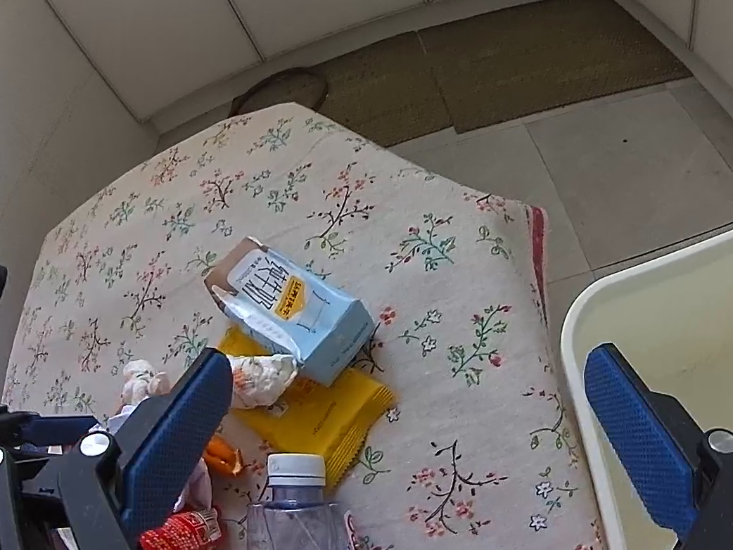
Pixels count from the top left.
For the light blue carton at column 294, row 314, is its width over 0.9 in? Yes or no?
yes

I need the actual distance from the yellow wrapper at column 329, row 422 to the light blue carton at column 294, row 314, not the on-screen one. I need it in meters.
They're about 0.069 m apart.

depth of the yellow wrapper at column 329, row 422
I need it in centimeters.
Close to 23.5 cm.

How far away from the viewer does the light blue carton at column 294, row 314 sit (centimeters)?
Close to 25.6 cm.

